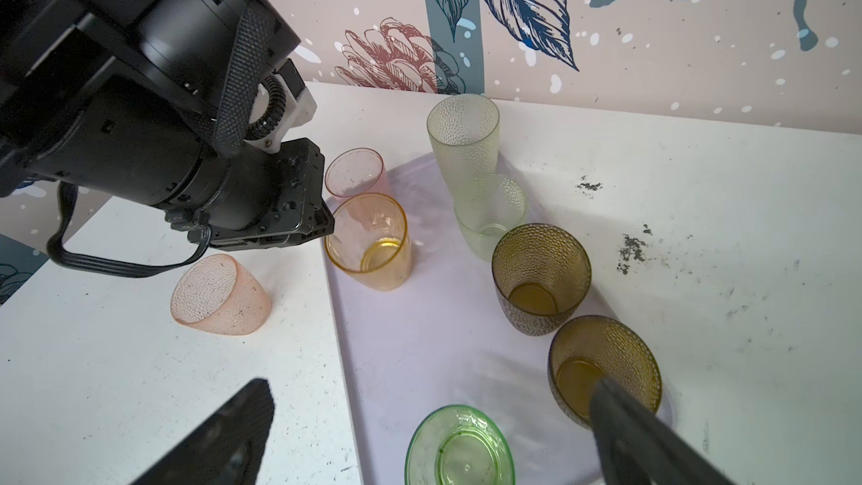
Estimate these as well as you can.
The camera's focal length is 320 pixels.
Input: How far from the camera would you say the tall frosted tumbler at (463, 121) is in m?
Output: 0.389 meters
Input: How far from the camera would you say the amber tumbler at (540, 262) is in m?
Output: 0.320 meters
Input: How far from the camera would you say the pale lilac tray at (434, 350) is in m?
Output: 0.337 meters
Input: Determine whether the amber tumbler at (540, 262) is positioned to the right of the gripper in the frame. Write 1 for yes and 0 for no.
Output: 1
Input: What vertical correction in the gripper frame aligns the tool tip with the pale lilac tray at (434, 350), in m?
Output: Down by 0.188 meters
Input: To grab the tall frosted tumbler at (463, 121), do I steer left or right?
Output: Right
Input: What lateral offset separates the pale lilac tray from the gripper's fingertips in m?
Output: Right by 0.006 meters
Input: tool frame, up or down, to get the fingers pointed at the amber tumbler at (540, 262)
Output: Down
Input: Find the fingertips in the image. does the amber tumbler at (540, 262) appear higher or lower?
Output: Higher
